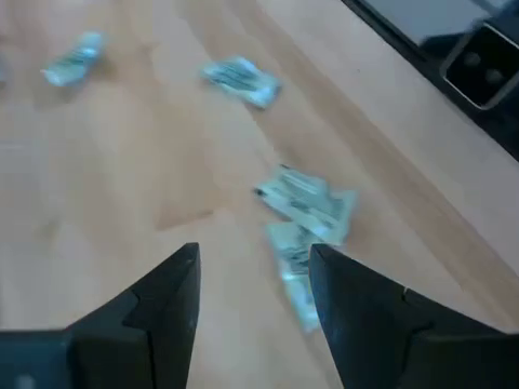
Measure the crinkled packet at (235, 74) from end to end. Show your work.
Physical size ≈ 5.3 cm
Edges: (214, 62), (275, 98)
Size in pixels = sqrt((275 - 214)^2 + (98 - 62)^2) = 71 px
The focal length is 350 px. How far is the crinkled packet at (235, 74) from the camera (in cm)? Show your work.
Distance = focal length * physical size / size in pixels = 350 * 5.3 / 71 = 26.1 cm
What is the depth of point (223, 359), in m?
0.167
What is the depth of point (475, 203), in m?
0.212
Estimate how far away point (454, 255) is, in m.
0.196
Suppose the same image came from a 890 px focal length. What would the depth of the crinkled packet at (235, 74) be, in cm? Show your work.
Distance = focal length * physical size / size in pixels = 890 * 5.3 / 71 = 66.4 cm
